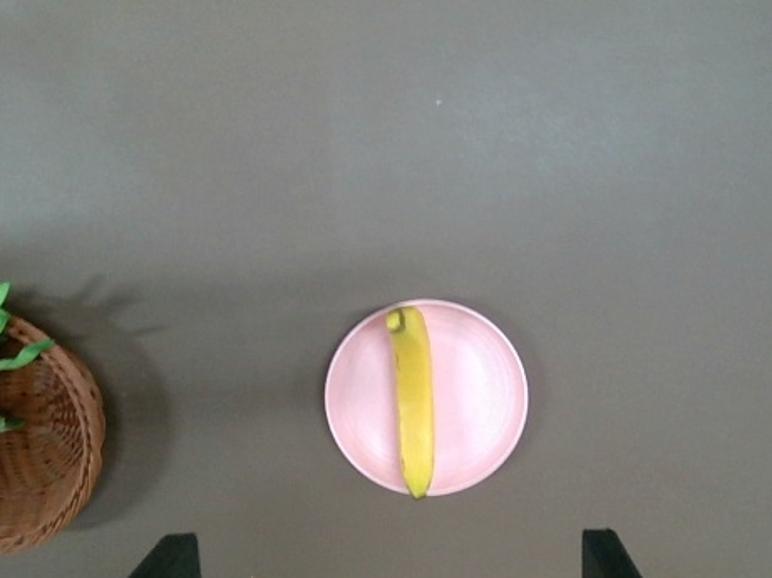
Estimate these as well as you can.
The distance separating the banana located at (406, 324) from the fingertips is 16 inches.
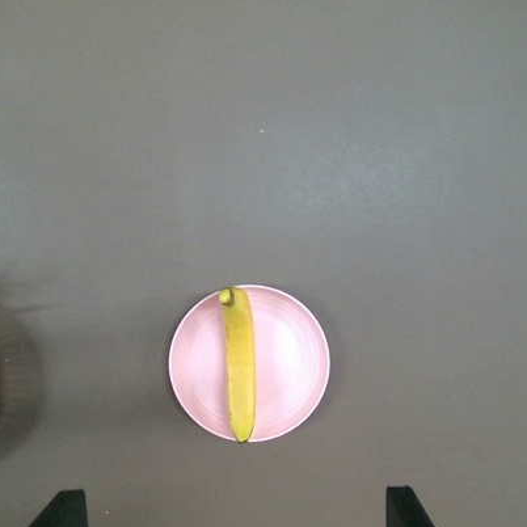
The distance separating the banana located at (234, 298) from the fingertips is 16 inches.
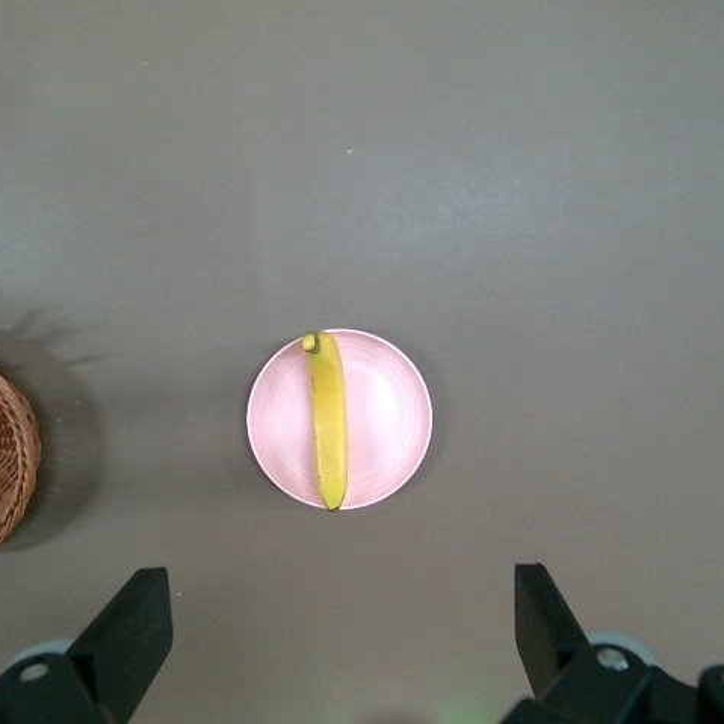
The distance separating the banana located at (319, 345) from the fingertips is 16 inches.
